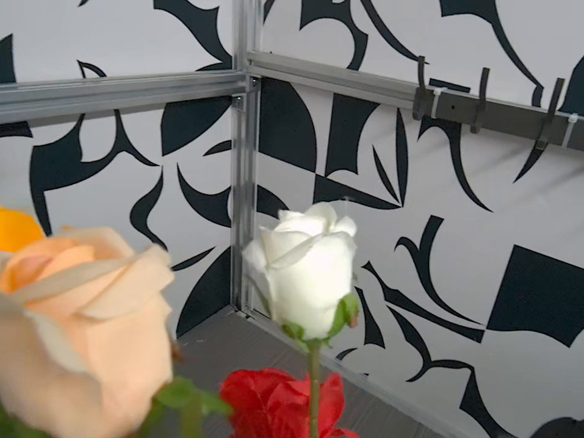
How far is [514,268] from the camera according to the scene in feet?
1.77

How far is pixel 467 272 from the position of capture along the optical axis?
586 mm

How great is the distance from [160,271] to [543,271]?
0.55 m

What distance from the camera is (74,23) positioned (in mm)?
506

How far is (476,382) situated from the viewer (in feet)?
2.04

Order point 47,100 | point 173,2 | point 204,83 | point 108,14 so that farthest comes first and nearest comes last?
point 204,83 → point 173,2 → point 108,14 → point 47,100

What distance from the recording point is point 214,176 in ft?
2.52

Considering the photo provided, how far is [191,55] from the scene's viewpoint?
648mm

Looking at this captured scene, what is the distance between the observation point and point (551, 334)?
531 millimetres

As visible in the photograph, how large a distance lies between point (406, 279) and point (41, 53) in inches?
22.06

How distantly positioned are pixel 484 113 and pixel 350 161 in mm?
230

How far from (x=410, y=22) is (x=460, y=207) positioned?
246mm

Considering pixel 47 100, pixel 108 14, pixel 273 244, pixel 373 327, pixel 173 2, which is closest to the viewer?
pixel 273 244

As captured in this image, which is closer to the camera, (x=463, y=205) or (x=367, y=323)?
(x=463, y=205)

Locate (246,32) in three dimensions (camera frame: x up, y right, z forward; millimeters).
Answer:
(287, -71, 696)

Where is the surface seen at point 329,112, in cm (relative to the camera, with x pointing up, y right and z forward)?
(16.1, 6.5, 66.6)

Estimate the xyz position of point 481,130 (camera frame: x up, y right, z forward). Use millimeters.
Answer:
(109, 254, 524)

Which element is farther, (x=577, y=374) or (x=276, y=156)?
(x=276, y=156)

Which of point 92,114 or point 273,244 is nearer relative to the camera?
point 273,244

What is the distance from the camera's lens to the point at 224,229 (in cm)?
83.2

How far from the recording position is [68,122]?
1.746 ft

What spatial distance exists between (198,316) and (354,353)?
1.046 ft

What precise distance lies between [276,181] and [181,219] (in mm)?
181
